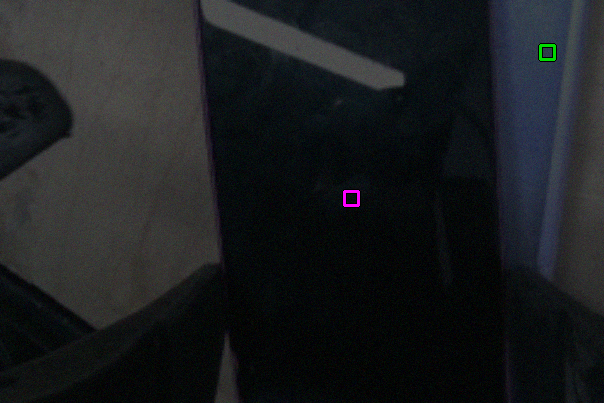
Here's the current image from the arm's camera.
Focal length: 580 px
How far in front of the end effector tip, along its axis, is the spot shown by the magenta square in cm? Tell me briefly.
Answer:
1.1 centimetres more.
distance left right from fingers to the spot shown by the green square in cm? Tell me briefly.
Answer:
4.5 centimetres to the right, more or less.
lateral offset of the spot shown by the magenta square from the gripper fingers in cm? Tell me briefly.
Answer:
0.4 centimetres to the left.
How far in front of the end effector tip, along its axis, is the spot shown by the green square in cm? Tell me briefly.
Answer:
Approximately 3.9 centimetres.
